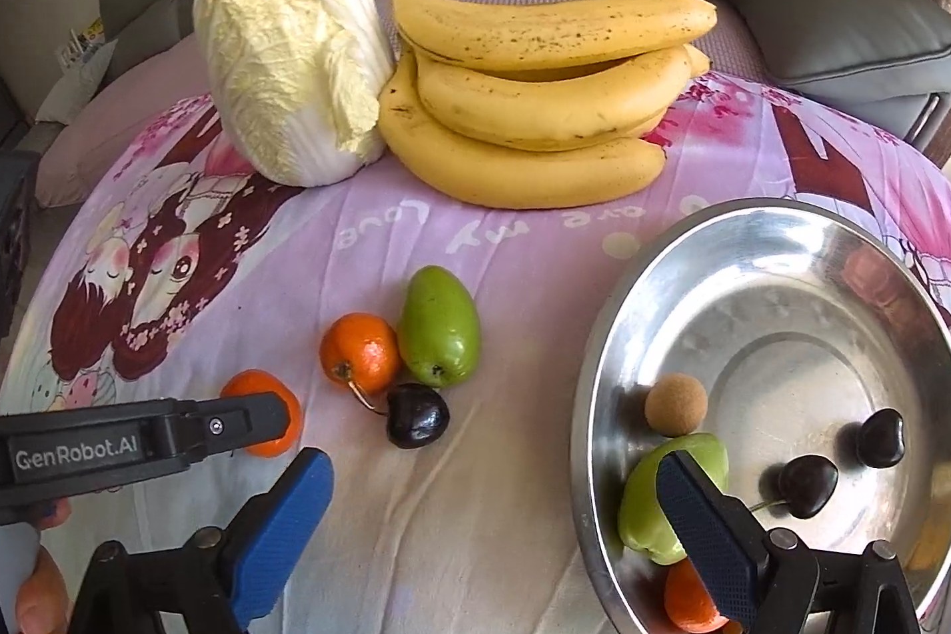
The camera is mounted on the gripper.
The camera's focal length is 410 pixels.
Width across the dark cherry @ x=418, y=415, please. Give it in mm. 26 mm wide.
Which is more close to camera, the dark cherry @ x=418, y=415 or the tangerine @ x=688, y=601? The tangerine is nearer the lens.
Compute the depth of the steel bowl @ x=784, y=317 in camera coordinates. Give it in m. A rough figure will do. Roughly 0.17 m.
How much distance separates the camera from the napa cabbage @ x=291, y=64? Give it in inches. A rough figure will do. It's roughly 6 in from the lens.
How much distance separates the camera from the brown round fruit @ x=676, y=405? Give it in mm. Close to 148 mm.
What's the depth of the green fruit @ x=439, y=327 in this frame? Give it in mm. Roughly 167 mm from the viewpoint.
